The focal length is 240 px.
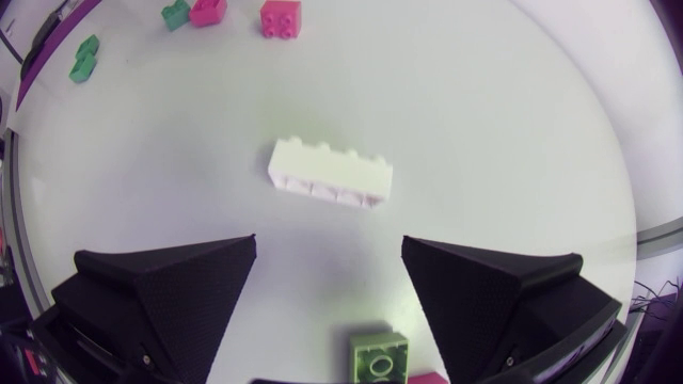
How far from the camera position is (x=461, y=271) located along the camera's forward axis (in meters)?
0.063

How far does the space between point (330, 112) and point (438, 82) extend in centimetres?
10.3

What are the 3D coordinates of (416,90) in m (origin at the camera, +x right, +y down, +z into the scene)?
(0.068, -0.073, 0.181)

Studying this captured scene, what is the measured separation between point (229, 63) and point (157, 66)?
83 millimetres

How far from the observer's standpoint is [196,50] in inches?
6.95

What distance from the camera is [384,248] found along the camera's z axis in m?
0.143

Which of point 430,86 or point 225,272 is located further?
point 430,86

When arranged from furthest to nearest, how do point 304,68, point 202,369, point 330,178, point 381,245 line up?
point 304,68, point 381,245, point 330,178, point 202,369

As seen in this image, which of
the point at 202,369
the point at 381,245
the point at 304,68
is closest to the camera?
the point at 202,369

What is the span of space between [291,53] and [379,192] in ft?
0.455

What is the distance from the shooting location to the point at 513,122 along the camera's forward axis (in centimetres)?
18.6

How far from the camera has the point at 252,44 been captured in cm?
18.1

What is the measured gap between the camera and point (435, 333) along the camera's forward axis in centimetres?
7.3

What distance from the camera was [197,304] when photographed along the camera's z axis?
0.061 metres

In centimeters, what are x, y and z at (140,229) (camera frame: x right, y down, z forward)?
(-13.6, 3.6, 13.0)

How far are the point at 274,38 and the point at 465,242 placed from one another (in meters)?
0.224

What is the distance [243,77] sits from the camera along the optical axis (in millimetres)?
170

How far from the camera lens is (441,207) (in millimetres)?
154

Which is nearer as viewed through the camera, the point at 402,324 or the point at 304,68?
the point at 402,324

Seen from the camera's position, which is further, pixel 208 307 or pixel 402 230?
pixel 402 230

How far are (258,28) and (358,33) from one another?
0.305 ft

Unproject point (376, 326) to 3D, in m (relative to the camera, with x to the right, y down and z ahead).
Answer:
(0.027, 0.091, 0.128)

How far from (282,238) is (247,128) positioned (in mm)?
78
